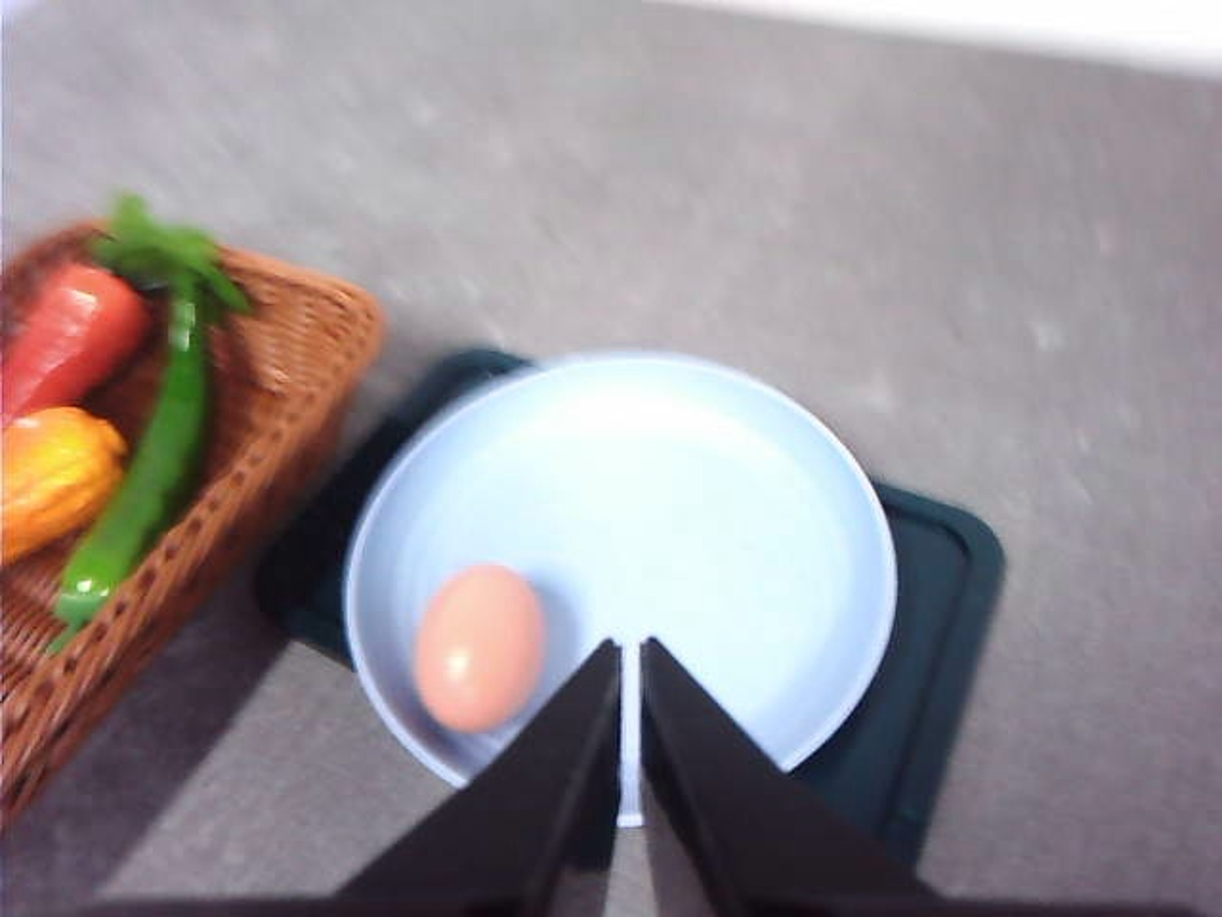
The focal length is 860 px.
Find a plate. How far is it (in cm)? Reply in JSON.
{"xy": [659, 491], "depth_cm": 36.1}
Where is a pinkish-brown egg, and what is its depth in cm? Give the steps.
Location: (482, 635)
Edge pixels: (480, 566), (480, 730)
Apparent size = 730 - 566 = 164 px
Physical size ≈ 5.5 cm
Depth = focal length · physical size / apparent size = 860 · 5.5 / 164 = 28.8 cm
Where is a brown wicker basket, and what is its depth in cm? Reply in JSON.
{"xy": [291, 362], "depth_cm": 39.7}
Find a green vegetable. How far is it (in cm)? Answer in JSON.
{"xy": [149, 253], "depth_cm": 38.2}
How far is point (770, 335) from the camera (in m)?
0.430
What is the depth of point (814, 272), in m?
0.459
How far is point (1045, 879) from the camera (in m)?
0.269
